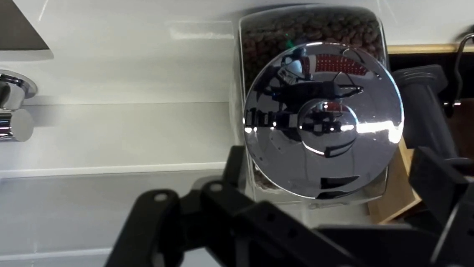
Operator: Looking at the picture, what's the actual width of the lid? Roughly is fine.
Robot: 13 cm
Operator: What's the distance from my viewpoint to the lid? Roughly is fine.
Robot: 23 cm
